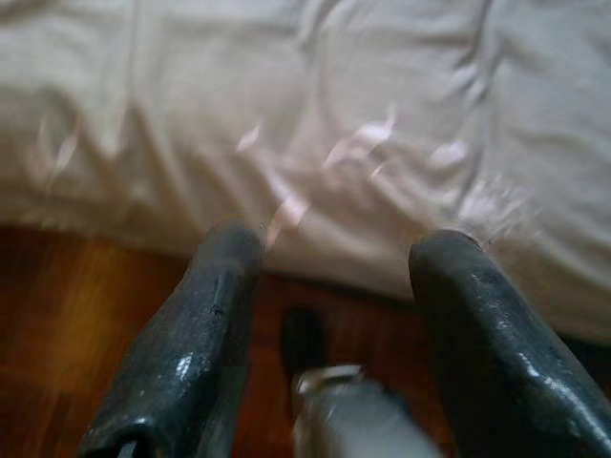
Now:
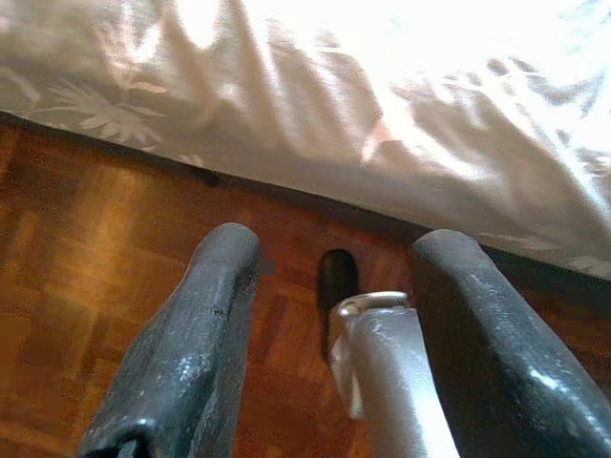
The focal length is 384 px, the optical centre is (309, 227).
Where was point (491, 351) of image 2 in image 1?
on the gripper
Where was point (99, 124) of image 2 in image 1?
[35, 218]
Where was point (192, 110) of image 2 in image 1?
[109, 208]
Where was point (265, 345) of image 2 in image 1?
hidden
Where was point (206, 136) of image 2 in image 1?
[128, 229]
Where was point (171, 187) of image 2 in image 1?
[134, 256]
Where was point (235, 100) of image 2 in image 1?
[145, 200]
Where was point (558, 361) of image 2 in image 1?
on the gripper
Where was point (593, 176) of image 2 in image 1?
hidden
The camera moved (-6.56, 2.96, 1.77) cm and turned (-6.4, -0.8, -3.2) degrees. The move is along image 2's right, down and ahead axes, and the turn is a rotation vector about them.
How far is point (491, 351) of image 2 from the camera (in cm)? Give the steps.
In image 1: it moves with the camera, so can't triangulate
Depth by eye ~ 6.3 cm
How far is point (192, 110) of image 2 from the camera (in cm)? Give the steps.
In image 1: (109, 208)
Lens distortion: small
Without the rotation = (109, 208) rotated by (6.4, 0.8, 3.2) degrees = (116, 154)
Disparity in x = 116 - 192 = -76 px
Pixels from centre = 116 - 309 = -193 px
Depth = (focal length * move right - pixels from centre * move ahead) / disparity = (384 * (-6.56) - (-193) * 1.77) / (-76) = (-2519.04 - (-341.61)) / (-76) = -2177.43 / (-76) = 28.7 cm
